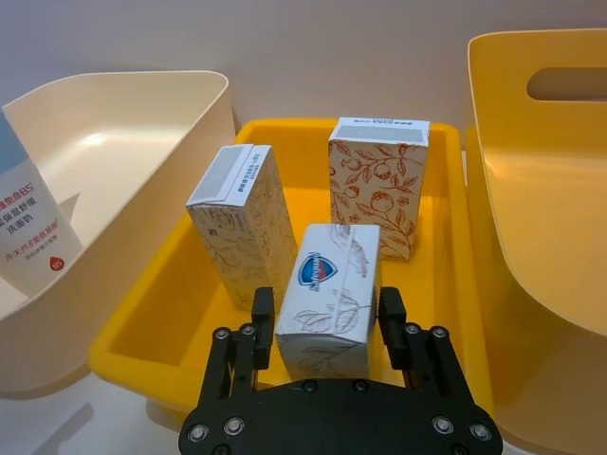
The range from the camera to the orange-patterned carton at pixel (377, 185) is 24.7cm.
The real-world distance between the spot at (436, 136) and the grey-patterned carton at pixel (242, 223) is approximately 18.4cm.
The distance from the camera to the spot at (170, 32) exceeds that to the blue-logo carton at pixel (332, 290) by 24.8cm.
